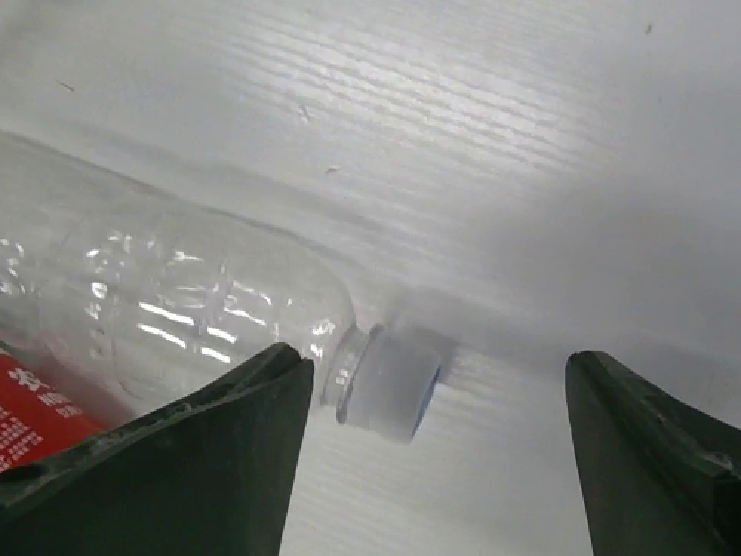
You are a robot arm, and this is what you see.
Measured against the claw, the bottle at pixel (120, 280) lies left.
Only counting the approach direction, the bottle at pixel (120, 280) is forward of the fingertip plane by 0.076 metres.
